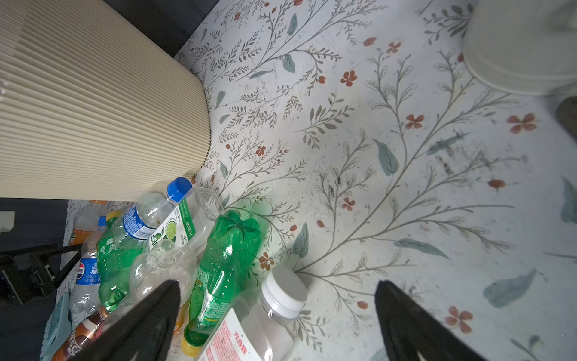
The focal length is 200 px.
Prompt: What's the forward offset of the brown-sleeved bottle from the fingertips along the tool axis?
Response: Approx. 0.122 metres.

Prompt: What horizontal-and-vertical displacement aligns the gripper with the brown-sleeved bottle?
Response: 0.322 metres left and 0.285 metres down.

